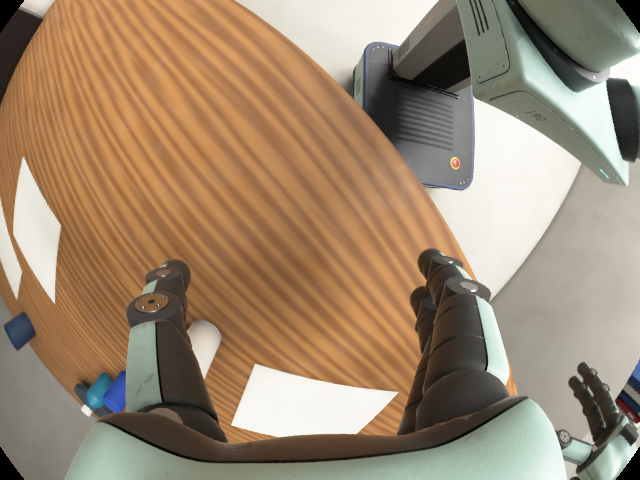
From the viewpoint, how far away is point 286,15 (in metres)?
0.738

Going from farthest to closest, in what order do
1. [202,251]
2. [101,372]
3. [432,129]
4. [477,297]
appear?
[432,129] → [101,372] → [202,251] → [477,297]

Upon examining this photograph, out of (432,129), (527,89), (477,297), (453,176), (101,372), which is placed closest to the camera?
(477,297)

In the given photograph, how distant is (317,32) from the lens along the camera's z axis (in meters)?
0.780

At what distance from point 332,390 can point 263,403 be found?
13.4 centimetres

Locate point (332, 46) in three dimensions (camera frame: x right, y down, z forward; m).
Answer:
(0.059, -0.908, 0.808)

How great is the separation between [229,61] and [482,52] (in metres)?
0.290

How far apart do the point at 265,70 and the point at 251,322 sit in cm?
32.9

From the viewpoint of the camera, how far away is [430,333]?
0.350 ft

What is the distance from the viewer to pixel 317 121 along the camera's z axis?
0.783ft

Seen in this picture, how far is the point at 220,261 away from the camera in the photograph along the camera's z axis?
0.272m

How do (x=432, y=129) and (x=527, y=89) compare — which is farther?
(x=432, y=129)

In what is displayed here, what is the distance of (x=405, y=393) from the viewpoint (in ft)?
1.211

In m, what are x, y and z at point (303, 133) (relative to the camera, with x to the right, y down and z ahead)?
(-0.019, -0.121, 0.241)

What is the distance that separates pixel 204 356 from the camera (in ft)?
0.783

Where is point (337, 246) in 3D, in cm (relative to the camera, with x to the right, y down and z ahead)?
(2.1, 0.8, 27.8)

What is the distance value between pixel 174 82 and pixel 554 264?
1929mm

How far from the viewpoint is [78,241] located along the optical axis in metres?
0.243

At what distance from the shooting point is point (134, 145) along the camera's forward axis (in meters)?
0.221

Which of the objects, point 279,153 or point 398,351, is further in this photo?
point 398,351

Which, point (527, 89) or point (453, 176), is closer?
point (527, 89)

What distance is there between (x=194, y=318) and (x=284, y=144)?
272 millimetres

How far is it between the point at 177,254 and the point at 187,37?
30.6cm
